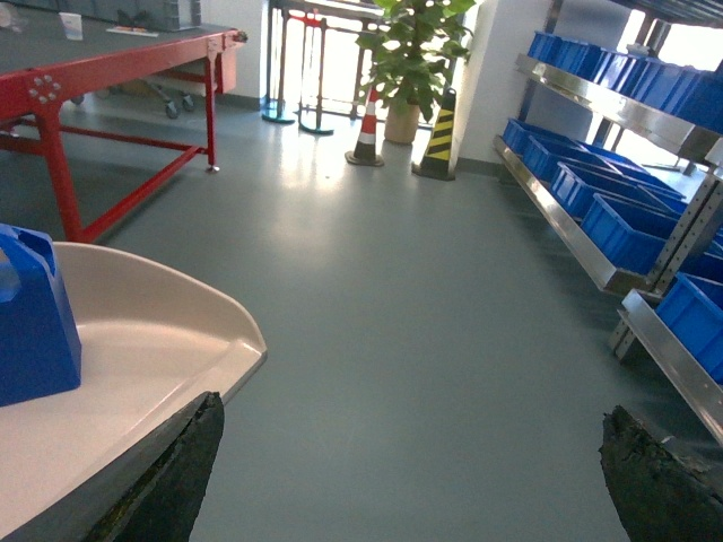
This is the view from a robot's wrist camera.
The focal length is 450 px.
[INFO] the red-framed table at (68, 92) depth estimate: 1.44 m.
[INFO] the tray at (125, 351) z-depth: 0.29 m.
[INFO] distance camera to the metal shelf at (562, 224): 2.27 m.
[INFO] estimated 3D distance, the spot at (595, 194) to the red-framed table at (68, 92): 2.13 m.
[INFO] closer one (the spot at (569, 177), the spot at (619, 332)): The spot at (619, 332).
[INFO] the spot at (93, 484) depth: 0.07 m.
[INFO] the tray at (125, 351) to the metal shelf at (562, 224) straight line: 2.30 m.
